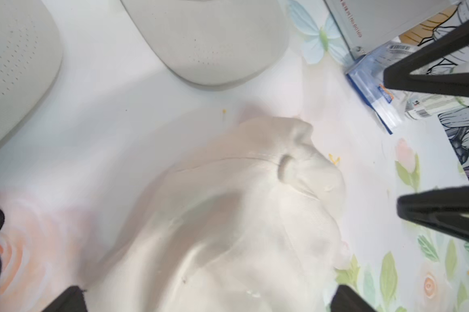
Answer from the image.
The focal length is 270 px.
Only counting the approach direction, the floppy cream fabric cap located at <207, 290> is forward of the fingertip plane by 4 cm.
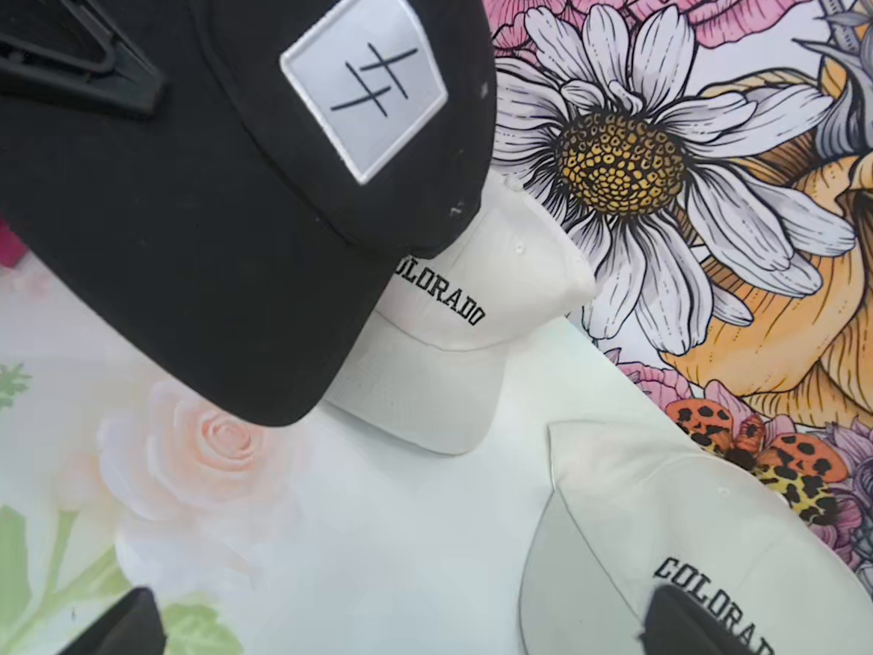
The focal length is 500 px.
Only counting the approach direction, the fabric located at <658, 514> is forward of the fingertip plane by 17 cm.
